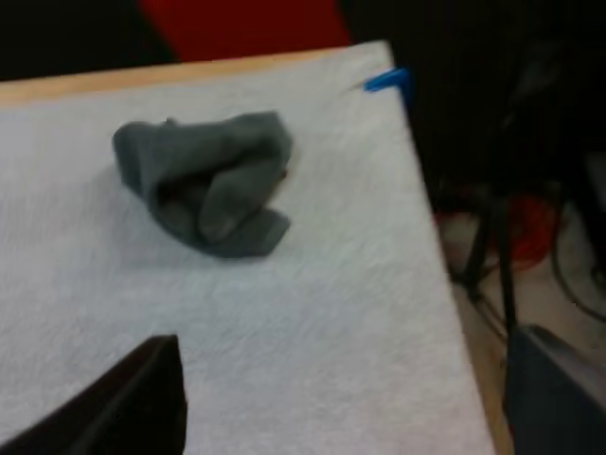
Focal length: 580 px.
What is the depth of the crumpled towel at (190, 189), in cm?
56.8
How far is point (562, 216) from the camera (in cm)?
136.8
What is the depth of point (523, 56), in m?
0.86
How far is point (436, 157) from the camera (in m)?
1.23
